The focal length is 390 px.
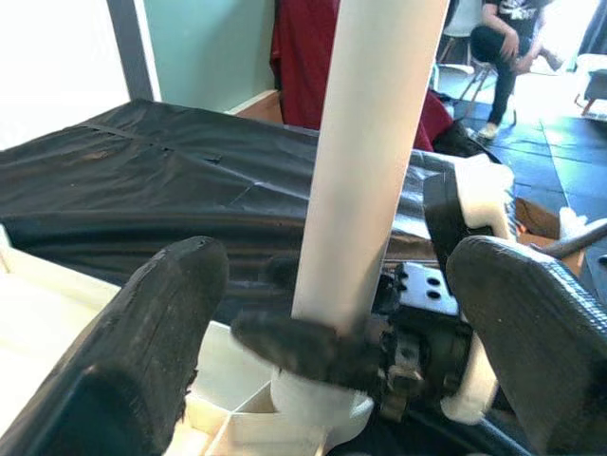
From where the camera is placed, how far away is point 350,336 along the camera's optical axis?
19.6 cm

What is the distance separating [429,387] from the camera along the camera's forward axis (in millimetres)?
177

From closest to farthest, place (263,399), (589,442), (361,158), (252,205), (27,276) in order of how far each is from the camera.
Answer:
(589,442) < (361,158) < (263,399) < (27,276) < (252,205)

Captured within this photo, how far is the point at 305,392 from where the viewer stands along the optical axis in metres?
0.208

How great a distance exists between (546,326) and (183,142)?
0.666 m

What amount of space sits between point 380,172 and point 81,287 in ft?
0.874

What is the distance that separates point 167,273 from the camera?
7.4cm

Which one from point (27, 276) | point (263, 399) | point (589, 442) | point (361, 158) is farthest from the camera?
point (27, 276)

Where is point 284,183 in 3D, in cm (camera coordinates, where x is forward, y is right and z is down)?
(53.4, -3.2, -5.9)

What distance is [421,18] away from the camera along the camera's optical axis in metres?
0.147

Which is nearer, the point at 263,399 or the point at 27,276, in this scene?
the point at 263,399

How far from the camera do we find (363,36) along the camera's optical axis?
151 millimetres

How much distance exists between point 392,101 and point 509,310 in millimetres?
107

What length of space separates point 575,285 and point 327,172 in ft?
0.401

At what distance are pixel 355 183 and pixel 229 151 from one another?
1.607 feet

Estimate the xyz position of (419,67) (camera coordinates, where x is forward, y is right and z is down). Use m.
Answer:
(0.156, 0.046, -0.064)

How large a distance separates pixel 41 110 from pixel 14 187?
21.2cm

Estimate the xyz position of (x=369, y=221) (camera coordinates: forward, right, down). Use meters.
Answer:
(0.180, 0.029, -0.002)

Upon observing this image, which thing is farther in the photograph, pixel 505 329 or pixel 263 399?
pixel 263 399

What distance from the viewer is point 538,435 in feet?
0.227

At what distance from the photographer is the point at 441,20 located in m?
0.152

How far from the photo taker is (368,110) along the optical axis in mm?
161
